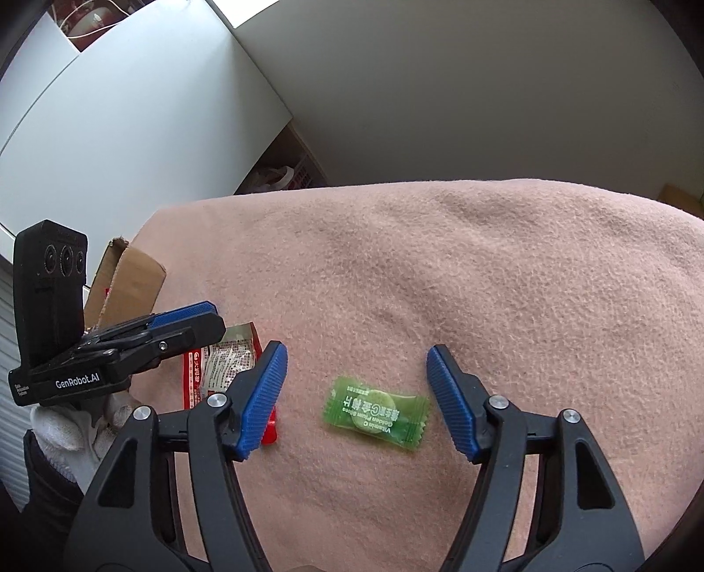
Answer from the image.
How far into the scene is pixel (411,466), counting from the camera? It's about 3.8in away.
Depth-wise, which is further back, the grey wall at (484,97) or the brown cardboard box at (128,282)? The more distant is the grey wall.
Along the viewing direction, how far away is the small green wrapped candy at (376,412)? Its depth is about 4.4in.
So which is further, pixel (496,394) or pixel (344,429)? Pixel (344,429) sits farther back.
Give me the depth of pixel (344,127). The depth is 23.8in.
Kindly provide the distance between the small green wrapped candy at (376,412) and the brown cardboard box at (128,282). I get 10.9in.
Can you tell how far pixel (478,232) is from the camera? 5.2in or so.
